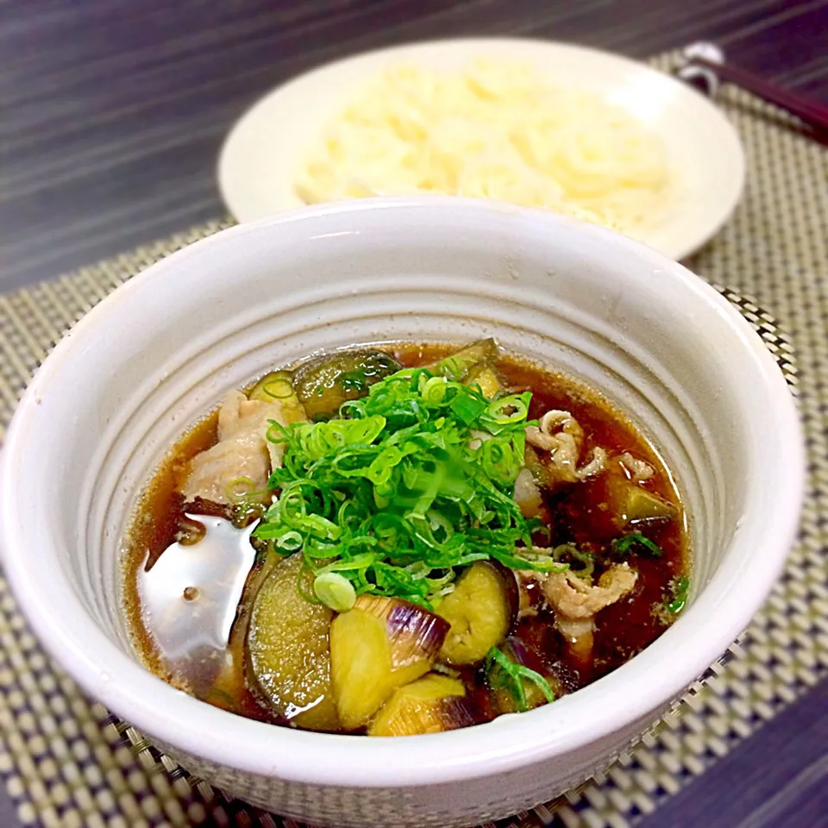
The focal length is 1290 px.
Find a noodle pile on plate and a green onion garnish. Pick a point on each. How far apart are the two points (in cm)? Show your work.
Noodle pile on plate: at (488, 145), depth ≈ 49.7 cm
Green onion garnish: at (405, 487), depth ≈ 27.2 cm
Difference across the image ≈ 12.3 cm
Depth difference = 49.7 - 27.2 = 22.5 cm
Straight-line distance = sqrt(difference across the image^2 + depth difference^2) = sqrt(12.3^2 + 22.5^2) = 25.6 cm
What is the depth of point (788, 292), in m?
0.453
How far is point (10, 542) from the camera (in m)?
0.239
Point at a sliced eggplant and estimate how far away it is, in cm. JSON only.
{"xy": [291, 649], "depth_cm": 26.4}
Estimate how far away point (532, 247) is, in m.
0.303
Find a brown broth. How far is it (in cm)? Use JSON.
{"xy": [567, 524], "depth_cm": 29.6}
